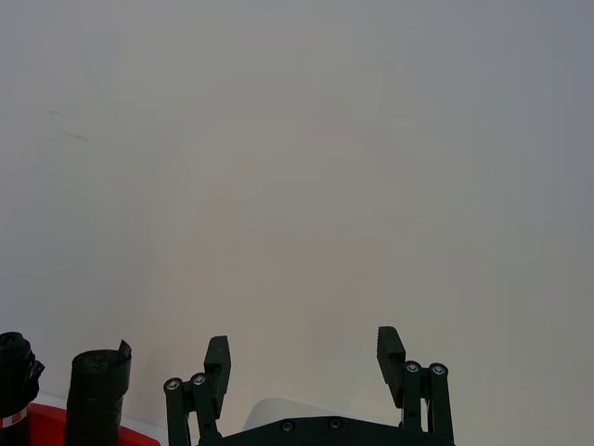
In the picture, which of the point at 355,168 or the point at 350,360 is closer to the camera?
the point at 355,168

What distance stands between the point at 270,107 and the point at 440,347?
0.31m

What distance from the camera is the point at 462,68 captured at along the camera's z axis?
0.34m

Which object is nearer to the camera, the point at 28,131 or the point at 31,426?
the point at 31,426

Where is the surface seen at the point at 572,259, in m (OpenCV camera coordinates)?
(0.265, 0.035, 0.346)

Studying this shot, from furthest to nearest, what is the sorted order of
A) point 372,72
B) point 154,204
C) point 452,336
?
1. point 154,204
2. point 452,336
3. point 372,72

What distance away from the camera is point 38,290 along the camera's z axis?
0.46 m

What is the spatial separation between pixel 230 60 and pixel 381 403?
0.41 m

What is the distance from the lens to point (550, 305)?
0.36 metres

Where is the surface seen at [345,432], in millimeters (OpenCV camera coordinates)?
(14, 58, 102)

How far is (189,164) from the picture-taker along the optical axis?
0.40 m

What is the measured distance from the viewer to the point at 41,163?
43.2cm

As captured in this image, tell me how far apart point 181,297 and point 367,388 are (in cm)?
23.7

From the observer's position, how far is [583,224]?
0.34m

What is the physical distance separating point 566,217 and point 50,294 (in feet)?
1.92

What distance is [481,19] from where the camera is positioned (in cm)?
32.6

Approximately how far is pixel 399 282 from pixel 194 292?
23.1 centimetres

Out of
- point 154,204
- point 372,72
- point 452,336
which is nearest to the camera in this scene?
point 372,72

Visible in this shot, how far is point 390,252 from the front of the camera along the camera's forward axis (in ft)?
1.24

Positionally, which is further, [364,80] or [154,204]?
[154,204]

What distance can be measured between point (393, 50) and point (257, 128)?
151 millimetres

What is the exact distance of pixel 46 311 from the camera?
18.31 inches

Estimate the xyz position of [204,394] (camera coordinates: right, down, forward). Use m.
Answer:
(-0.032, 0.060, 0.128)
